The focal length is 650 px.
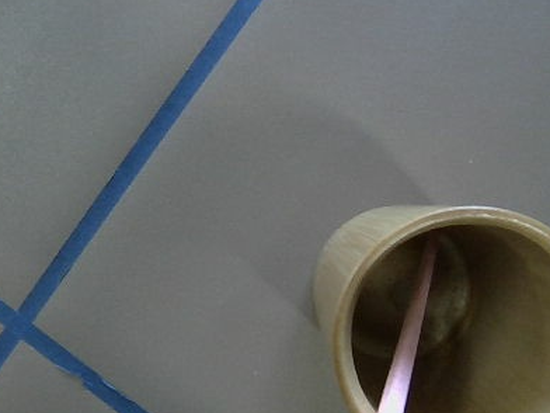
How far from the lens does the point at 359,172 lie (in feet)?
1.074

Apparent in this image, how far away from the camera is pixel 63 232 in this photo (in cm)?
32.8

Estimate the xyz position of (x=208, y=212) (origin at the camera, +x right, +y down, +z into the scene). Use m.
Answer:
(-0.034, 0.003, 0.328)

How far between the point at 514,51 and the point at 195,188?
0.554ft

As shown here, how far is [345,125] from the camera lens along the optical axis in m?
0.327

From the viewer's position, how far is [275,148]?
1.074ft

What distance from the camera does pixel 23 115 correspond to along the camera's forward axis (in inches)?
12.89

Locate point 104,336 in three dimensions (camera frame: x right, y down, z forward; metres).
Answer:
(-0.088, 0.067, 0.329)

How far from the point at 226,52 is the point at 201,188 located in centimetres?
6.9

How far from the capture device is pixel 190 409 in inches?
12.96

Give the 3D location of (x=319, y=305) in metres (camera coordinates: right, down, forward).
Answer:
(0.020, 0.044, 0.291)

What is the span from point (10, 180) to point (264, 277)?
0.140m

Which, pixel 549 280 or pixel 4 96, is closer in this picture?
pixel 549 280

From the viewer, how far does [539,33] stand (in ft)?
1.068

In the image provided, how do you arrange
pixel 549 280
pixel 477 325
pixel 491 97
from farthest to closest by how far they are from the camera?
pixel 491 97 > pixel 477 325 > pixel 549 280

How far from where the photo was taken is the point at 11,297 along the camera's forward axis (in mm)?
328

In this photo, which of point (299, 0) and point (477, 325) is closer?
point (477, 325)

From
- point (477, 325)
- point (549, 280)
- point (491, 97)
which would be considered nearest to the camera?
point (549, 280)

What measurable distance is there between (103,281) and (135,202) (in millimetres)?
44

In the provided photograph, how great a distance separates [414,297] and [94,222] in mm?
164

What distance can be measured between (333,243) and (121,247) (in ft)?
0.356

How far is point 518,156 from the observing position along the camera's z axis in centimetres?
32.6
